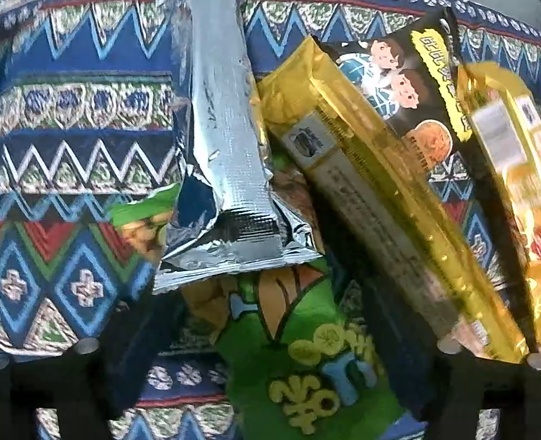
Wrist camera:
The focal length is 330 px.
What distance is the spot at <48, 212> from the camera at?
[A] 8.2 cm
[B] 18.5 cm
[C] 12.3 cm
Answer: [C] 12.3 cm
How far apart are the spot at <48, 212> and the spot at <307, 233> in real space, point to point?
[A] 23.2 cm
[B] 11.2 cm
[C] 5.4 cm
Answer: [B] 11.2 cm
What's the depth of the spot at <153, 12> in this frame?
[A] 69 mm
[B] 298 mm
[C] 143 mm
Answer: [C] 143 mm
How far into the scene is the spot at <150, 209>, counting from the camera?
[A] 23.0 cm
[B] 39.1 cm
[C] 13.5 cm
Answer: [C] 13.5 cm
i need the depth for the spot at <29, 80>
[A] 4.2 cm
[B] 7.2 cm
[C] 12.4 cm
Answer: [C] 12.4 cm
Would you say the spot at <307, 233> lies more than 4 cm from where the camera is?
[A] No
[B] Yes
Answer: [B] Yes
